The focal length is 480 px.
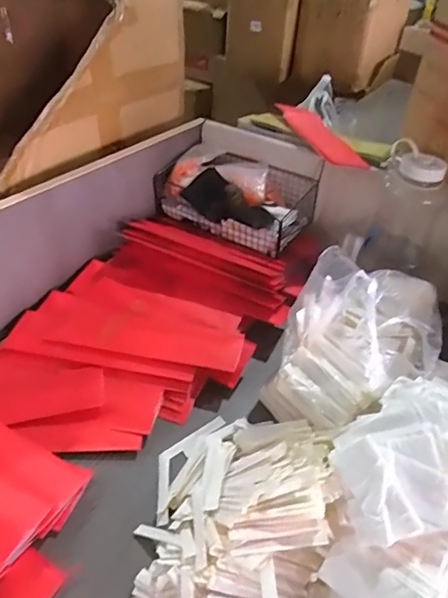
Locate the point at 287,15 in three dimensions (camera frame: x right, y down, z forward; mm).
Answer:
(228, -1012, 1705)

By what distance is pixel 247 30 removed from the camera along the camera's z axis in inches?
69.60

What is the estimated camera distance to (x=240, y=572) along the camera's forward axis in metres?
0.449

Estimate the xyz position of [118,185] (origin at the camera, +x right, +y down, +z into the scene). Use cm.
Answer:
(-18.1, -19.6, 82.3)

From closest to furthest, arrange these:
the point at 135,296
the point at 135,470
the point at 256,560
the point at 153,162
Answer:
1. the point at 256,560
2. the point at 135,470
3. the point at 135,296
4. the point at 153,162

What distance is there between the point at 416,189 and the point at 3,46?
85.1 cm

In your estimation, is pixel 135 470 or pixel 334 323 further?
pixel 334 323

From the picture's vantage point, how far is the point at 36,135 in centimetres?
70.9

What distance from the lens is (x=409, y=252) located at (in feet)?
2.639

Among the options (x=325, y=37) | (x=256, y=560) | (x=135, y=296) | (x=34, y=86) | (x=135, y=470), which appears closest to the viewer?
(x=256, y=560)

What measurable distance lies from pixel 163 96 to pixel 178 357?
1.760 feet

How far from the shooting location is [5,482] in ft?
1.633

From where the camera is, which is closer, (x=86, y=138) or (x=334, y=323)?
(x=334, y=323)

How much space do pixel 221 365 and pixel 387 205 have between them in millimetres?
391

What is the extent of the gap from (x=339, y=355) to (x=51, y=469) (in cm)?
36.1

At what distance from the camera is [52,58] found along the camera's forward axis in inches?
41.81

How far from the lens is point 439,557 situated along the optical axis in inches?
17.09

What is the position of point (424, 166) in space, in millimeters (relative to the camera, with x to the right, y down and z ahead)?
(297, -196, 708)

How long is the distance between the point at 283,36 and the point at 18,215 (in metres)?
1.458

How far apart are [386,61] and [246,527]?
1.931m

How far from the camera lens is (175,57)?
92.1cm

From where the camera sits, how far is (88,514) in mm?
527

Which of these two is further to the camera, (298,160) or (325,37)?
(325,37)
